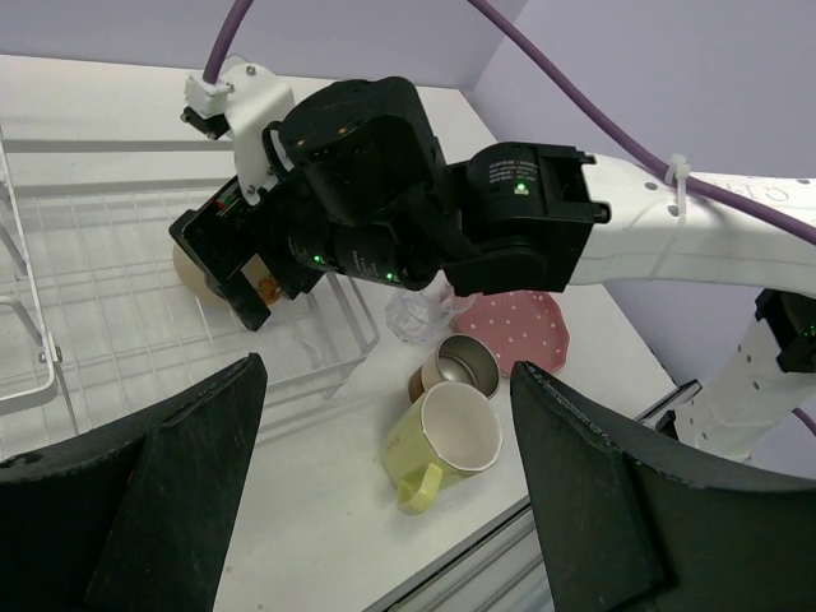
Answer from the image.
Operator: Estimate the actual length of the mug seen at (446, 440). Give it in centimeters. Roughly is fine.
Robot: 12 cm.
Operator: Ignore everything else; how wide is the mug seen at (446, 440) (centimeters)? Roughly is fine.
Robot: 7 cm.
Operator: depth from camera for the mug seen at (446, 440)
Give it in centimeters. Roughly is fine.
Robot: 47 cm.
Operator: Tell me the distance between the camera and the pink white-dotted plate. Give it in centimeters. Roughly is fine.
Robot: 70 cm.
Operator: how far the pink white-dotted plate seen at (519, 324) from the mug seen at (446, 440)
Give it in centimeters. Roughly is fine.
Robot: 27 cm.
